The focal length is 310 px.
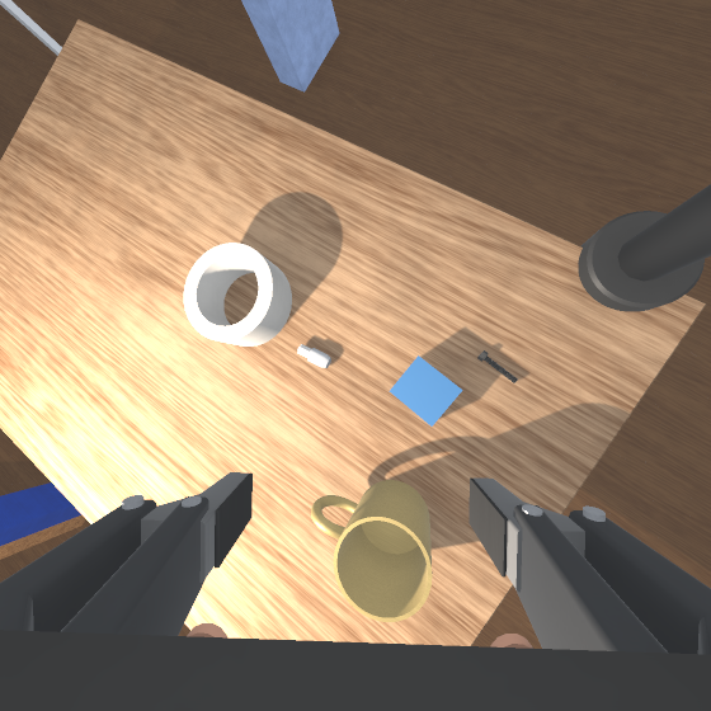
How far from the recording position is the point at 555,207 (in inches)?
45.82

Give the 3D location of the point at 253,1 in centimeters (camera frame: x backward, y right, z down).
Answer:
(-113.7, -37.9, -131.1)

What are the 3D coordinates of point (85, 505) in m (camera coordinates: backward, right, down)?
(-0.409, -0.359, 0.200)

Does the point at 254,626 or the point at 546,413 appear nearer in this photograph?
the point at 546,413

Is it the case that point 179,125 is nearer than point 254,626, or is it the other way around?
point 254,626

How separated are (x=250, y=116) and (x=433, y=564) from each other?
577 millimetres

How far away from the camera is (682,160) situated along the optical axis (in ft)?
3.56

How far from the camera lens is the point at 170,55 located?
1.65m

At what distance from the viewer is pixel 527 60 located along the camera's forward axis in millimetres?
1234

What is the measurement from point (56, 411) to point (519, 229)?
640mm

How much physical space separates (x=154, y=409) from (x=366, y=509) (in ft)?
1.02

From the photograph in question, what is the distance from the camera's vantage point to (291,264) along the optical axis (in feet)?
1.22

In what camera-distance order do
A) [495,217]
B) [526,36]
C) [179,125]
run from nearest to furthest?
[495,217] → [179,125] → [526,36]

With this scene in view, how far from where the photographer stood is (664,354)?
0.924 feet

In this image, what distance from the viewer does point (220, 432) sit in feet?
1.23

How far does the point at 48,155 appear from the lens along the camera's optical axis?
48.2cm

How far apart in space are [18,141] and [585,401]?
888 millimetres

